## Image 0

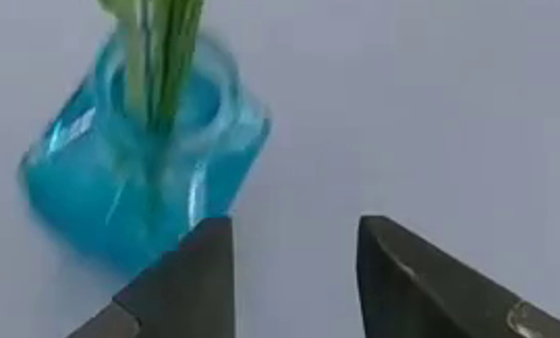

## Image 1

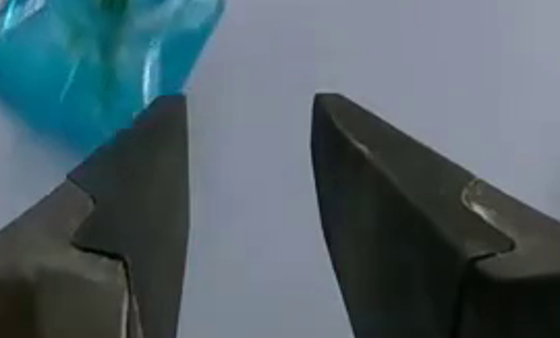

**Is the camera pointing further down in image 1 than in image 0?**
yes

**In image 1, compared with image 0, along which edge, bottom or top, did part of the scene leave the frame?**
top

